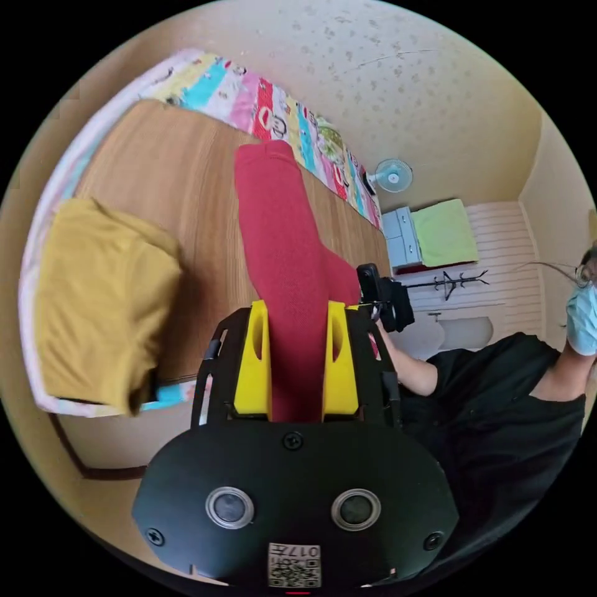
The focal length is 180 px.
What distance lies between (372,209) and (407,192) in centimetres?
124.2

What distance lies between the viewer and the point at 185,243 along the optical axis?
377 millimetres

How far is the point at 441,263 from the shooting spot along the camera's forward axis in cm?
220.9

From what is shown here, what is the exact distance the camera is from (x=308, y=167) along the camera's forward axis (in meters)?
0.819

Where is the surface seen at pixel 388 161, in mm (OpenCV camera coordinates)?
(886, -1435, 1292)

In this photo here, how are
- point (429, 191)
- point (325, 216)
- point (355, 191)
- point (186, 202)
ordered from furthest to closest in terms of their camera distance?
point (429, 191) → point (355, 191) → point (325, 216) → point (186, 202)

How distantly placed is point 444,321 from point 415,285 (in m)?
0.808

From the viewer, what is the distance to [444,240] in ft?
6.986

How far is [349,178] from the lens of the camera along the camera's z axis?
4.180 ft

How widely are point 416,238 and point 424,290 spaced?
88.3 centimetres

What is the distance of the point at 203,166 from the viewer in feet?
1.302

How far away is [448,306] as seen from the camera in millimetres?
2300

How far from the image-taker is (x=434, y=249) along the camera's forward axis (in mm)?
2259

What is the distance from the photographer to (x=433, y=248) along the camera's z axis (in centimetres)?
226.8

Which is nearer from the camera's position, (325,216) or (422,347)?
(325,216)

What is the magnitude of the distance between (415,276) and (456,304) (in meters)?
0.867

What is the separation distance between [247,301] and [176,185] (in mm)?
405

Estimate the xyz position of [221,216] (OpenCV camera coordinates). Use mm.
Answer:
(-240, -264, 458)

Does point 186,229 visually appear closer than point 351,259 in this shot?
Yes

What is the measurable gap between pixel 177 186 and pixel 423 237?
318.7 centimetres

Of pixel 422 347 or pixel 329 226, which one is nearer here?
pixel 329 226

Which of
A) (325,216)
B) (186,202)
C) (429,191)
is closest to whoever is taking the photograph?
(186,202)

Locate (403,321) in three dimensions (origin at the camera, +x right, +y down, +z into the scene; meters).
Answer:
(0.734, 0.130, 1.139)
